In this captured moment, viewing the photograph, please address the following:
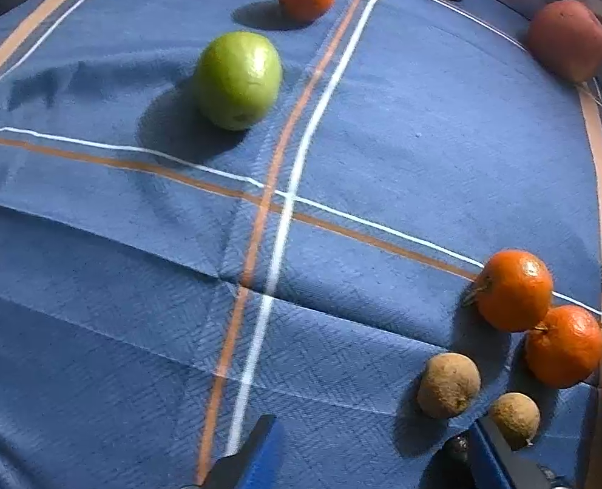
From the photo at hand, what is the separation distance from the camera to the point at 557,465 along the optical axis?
0.131 metres

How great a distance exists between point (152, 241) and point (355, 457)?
0.378ft

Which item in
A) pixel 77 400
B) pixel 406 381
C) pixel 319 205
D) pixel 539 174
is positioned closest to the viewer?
pixel 77 400

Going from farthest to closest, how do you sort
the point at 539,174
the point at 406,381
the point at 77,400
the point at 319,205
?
the point at 539,174 > the point at 319,205 > the point at 406,381 > the point at 77,400

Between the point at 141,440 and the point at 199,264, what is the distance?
6.9 cm

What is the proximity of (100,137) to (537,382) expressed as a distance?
24.2cm

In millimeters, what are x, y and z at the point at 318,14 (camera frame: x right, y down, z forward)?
(3, -141, 197)

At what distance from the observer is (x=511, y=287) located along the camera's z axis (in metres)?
0.131

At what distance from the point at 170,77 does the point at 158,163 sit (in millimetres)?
53

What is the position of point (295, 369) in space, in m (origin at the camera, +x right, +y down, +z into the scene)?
(-0.003, 0.046, 0.133)

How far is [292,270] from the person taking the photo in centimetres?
14.5

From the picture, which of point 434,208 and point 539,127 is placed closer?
point 434,208

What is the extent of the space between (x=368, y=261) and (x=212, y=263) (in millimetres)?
63

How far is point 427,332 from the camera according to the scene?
14.6 centimetres

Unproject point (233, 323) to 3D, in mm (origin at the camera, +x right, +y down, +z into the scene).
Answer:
(-25, 28, 135)

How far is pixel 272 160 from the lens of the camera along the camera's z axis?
6.39 inches

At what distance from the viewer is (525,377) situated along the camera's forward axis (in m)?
0.146

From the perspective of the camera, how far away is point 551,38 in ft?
0.739

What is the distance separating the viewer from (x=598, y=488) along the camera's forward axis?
0.128 m

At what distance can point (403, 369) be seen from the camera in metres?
0.138

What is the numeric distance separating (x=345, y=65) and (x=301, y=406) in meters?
0.175

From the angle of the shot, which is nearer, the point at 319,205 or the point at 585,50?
the point at 319,205

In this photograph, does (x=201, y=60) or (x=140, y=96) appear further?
(x=140, y=96)
